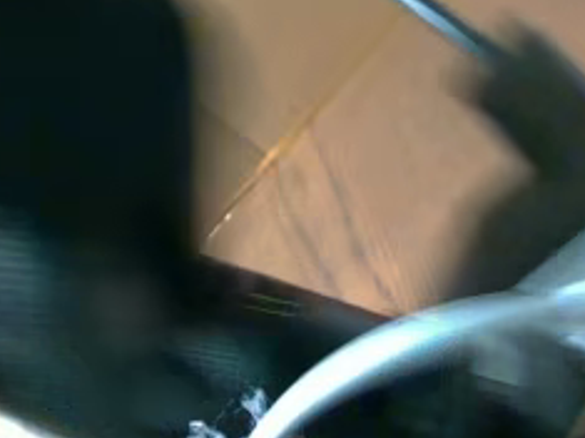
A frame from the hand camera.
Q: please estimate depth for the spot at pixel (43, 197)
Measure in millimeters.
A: 118 millimeters
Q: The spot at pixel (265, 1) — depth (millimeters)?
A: 945 millimeters
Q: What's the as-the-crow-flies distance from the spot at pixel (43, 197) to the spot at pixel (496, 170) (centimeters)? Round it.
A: 55 centimeters
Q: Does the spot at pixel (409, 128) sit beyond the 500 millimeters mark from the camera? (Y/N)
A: Y
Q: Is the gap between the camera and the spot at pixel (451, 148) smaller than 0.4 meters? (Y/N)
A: N
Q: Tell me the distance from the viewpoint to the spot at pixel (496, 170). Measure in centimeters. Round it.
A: 64 centimeters
